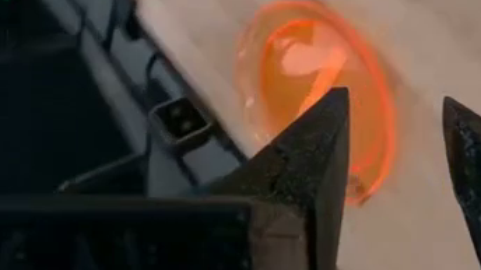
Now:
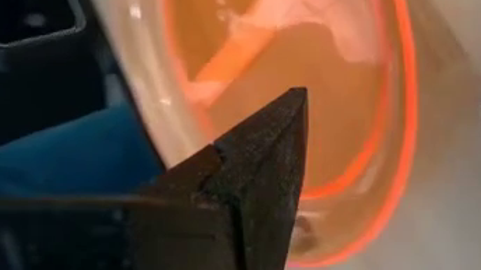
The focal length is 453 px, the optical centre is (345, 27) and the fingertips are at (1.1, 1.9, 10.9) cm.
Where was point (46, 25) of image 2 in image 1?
[192, 127]
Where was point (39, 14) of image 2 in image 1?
[188, 121]
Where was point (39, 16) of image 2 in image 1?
[188, 122]
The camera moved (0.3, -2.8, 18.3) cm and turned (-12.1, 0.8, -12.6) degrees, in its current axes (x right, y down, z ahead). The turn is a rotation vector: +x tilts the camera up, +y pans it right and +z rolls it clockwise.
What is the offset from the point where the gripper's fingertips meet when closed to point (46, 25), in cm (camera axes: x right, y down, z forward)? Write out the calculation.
Same point in image 1: (192, 127)
Lens distortion: small
Corrected for the turn = (192, 127) rotated by (12.1, -0.8, 12.6) degrees = (180, -5)
Parallax in x = 180 - 46 = 134 px
Pixels from centre = 180 - 345 = -165 px
Depth = (focal length · move right - pixels from centre · move ahead) / parallax = (453 · 0.3 - (-165) · 18.3) / 134 = (135.9 - (-3019.5)) / 134 = 3155.4 / 134 = 23.5 cm
Right of the camera ≈ -15.7 cm
Down from the camera ≈ -0.1 cm
Offset = (right, down, depth) - fingertips = (-15.7, -0.1, 23.5) - (1.1, 1.9, 10.9) = (-16.8, -2.0, 12.6) cm
Would the fingertips close on that exact spot? no
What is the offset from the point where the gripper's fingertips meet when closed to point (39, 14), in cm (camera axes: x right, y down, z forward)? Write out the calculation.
Same point in image 1: (188, 121)
Lens distortion: small
Corrected for the turn = (188, 121) rotated by (12.1, -0.8, 12.6) degrees = (177, -12)
Parallax in x = 177 - 39 = 138 px
Pixels from centre = 177 - 345 = -168 px
Depth = (focal length · move right - pixels from centre · move ahead) / parallax = (453 · 0.3 - (-168) · 18.3) / 138 = (135.9 - (-3074.4)) / 138 = 3210.3 / 138 = 23.3 cm
Right of the camera ≈ -15.9 cm
Down from the camera ≈ -0.7 cm
Offset = (right, down, depth) - fingertips = (-15.9, -0.7, 23.3) - (1.1, 1.9, 10.9) = (-17.0, -2.6, 12.4) cm
Would the fingertips close on that exact spot? no
